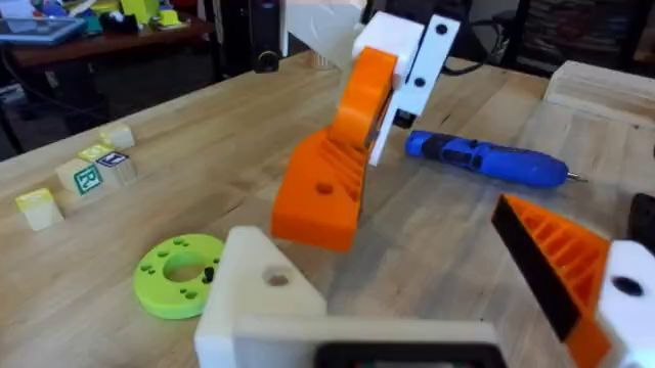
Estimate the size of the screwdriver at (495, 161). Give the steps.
Real size ≈ 25.6 cm
Opposite edges: (405, 143), (586, 179)
Size in pixels = √((586 - 405)² + (179 - 143)²) = 185 px
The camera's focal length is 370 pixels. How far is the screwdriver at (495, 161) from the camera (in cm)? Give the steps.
Distance = focal length × real size / size in pixels = 370 × 25.6 / 185 = 51.2 cm
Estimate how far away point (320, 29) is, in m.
0.323
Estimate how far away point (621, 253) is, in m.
0.114
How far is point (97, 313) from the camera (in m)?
0.333
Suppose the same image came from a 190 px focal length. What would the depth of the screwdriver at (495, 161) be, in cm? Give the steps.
Distance = focal length × real size / size in pixels = 190 × 25.6 / 185 = 26.3 cm
